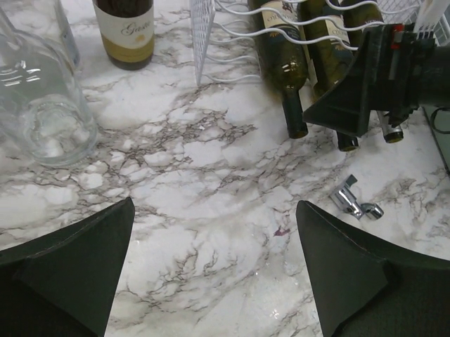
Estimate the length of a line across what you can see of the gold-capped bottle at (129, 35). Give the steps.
Actual span ≈ 6.9 cm
Endpoints: (101, 35), (153, 35)
Span in the image = 153 - 101 = 52 px
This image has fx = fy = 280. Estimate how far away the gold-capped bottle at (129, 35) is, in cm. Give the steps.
Depth = focal length × actual span / span in the image = 280 × 6.9 / 52 = 37.2 cm
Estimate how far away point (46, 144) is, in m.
0.352
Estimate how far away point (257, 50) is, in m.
0.454
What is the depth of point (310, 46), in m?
0.470
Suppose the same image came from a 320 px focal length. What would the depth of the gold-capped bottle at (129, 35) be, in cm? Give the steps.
Depth = focal length × actual span / span in the image = 320 × 6.9 / 52 = 42.5 cm
